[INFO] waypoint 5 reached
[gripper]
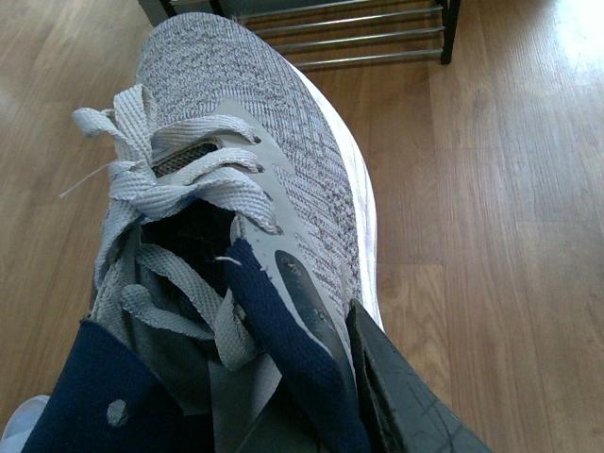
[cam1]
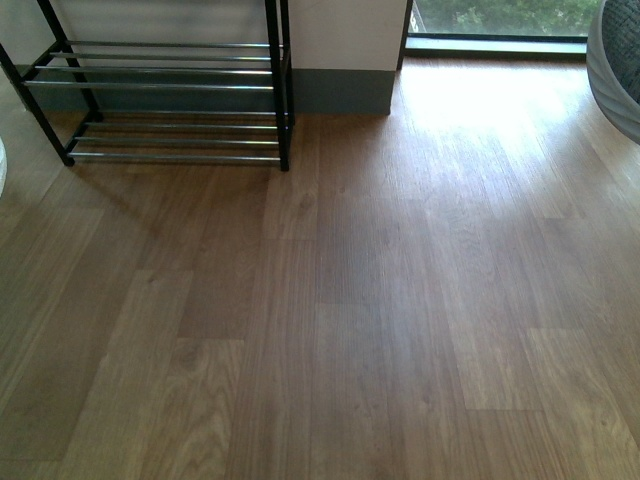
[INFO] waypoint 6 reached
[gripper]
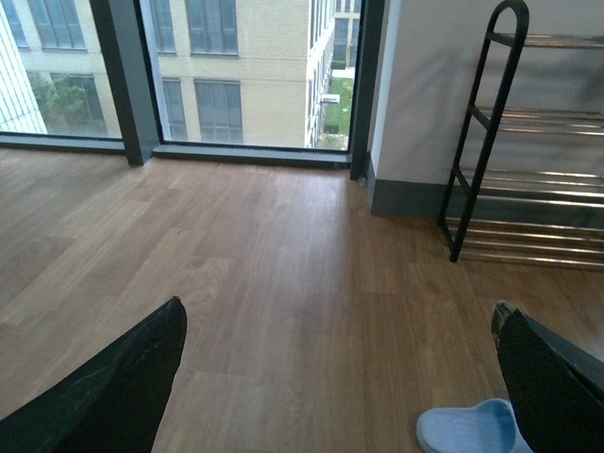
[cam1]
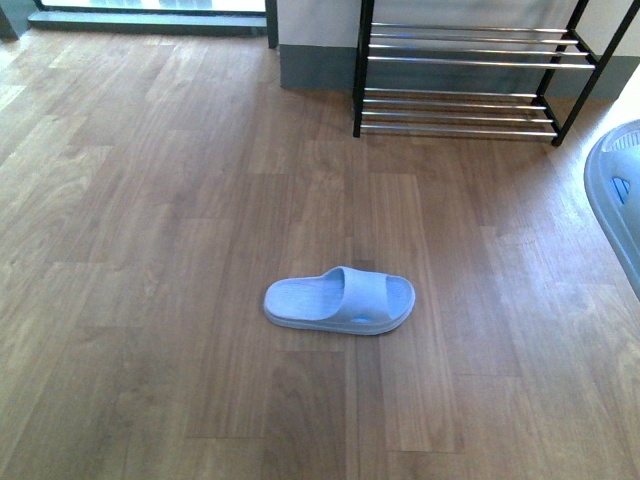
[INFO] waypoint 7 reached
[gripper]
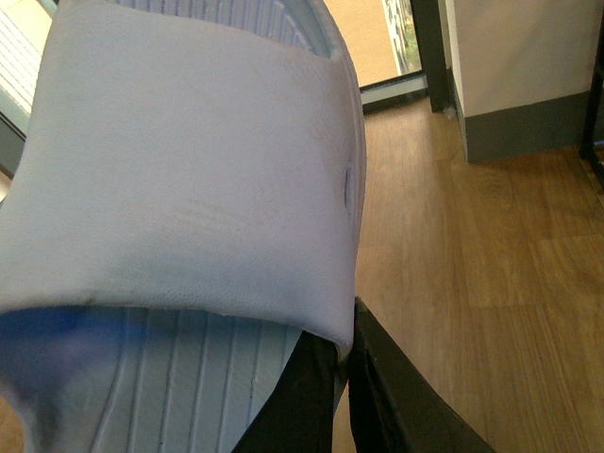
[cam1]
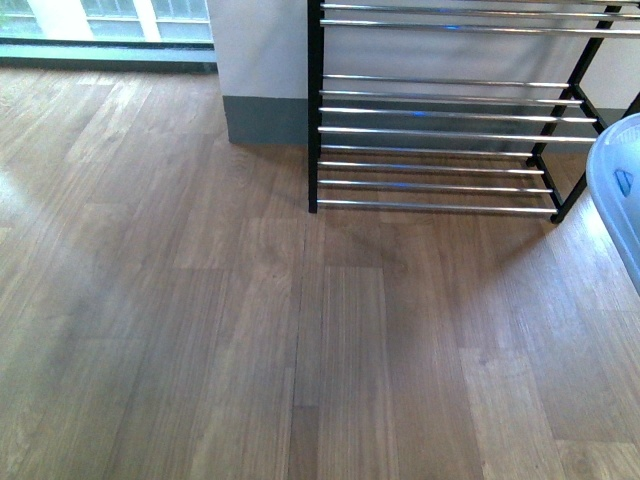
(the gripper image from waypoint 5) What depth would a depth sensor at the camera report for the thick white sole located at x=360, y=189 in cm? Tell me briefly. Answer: Estimated at 13.6 cm.
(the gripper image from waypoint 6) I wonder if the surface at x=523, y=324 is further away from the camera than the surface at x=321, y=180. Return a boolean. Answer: False
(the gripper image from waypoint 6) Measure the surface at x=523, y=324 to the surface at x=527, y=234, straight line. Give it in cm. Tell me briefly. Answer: approx 110.6 cm
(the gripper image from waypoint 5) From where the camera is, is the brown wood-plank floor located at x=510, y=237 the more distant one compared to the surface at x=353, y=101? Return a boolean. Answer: False
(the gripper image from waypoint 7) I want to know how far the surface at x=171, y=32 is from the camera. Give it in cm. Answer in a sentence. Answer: It's about 9.2 cm away.
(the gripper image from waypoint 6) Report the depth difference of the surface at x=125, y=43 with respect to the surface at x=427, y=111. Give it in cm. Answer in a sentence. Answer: It's 34.3 cm farther away.
